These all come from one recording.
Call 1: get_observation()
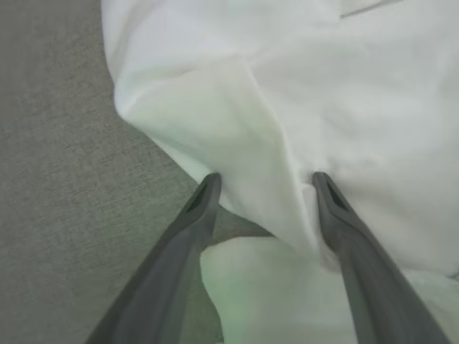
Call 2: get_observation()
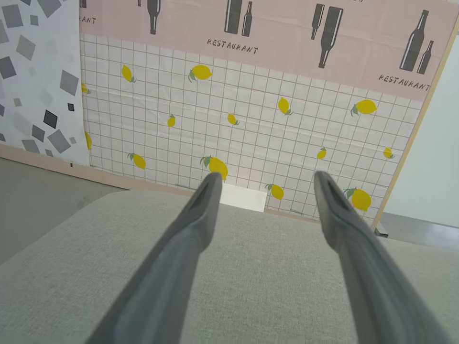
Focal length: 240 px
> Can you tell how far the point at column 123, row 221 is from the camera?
roughly 37.6 centimeters
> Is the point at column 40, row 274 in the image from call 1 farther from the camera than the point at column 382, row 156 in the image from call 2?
no
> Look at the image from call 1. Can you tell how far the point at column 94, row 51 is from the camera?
roughly 11.4 centimeters
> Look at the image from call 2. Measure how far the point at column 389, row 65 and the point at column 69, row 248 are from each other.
roughly 89.4 centimeters
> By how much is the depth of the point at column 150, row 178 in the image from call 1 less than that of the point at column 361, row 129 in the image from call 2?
64.3 centimeters
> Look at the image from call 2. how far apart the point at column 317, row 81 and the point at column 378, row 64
roughly 19.4 centimeters
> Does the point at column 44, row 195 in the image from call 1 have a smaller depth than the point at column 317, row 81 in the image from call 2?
yes
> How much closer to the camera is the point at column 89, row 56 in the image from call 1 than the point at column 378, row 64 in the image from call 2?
55.6 centimeters
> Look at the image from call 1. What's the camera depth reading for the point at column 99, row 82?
roughly 11.3 centimeters
